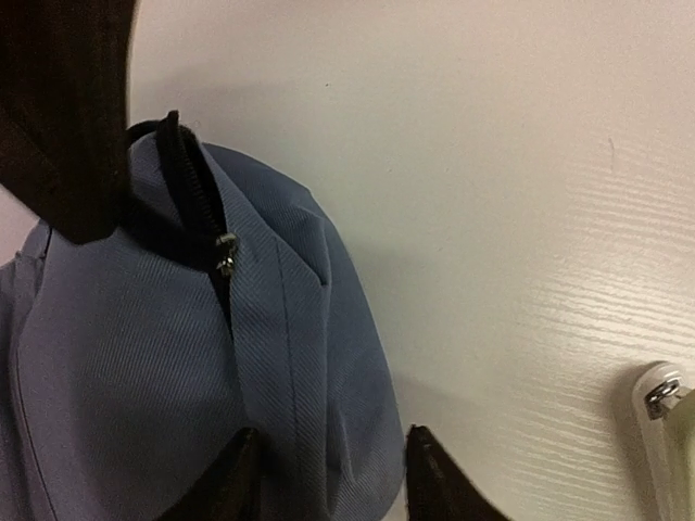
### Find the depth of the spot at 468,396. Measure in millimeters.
153 mm.

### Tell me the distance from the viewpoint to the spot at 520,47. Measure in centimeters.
16.0 cm.

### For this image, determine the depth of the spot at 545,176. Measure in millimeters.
150 mm.

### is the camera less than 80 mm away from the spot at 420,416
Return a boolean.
False

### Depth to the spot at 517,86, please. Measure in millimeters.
160 mm.

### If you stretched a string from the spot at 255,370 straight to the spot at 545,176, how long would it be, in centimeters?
14.7 cm.

